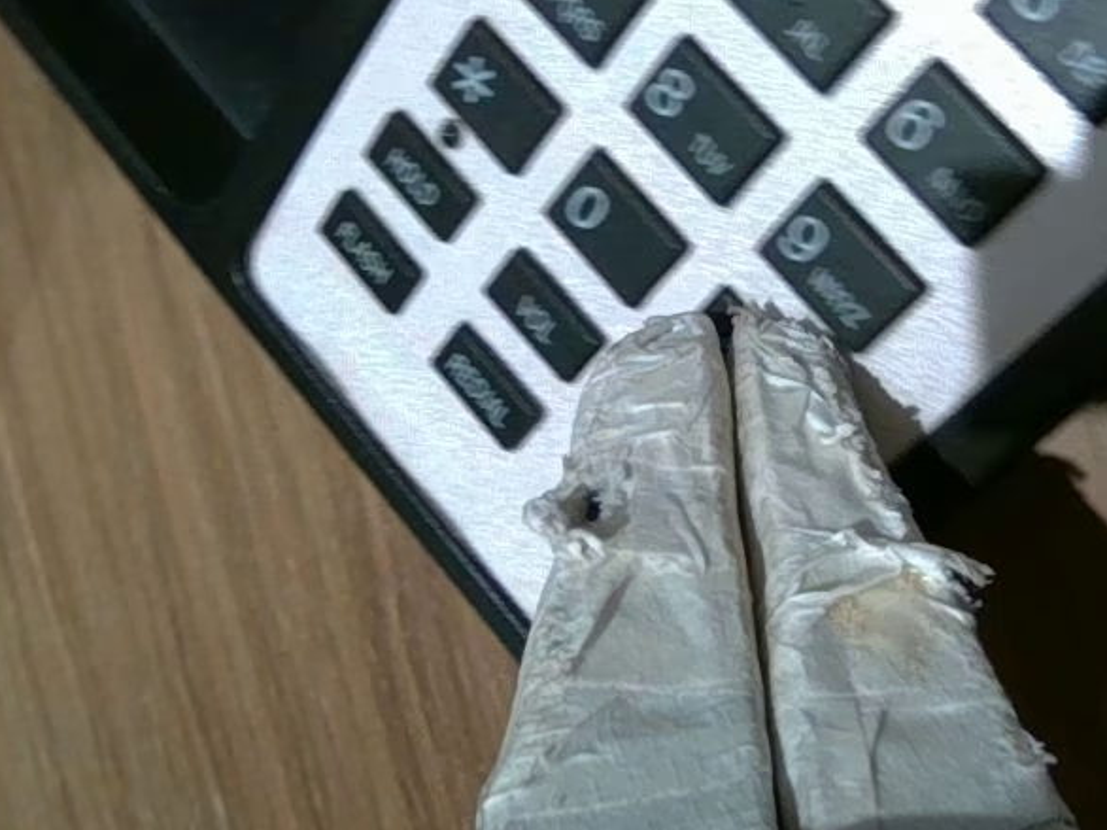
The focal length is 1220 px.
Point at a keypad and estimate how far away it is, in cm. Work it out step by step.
Pixel: (724, 120)
Endpoints: (656, 69), (753, 173)
Apparent span = √((753 − 656)² + (173 − 69)²) = 142 px
Physical span ≈ 1.3 cm
Distance from the camera = focal length × physical span ÷ apparent span = 1220 × 1.3 ÷ 142 = 11.2 cm
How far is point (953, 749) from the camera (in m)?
0.073
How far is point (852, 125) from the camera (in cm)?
10.9
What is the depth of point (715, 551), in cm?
8.8
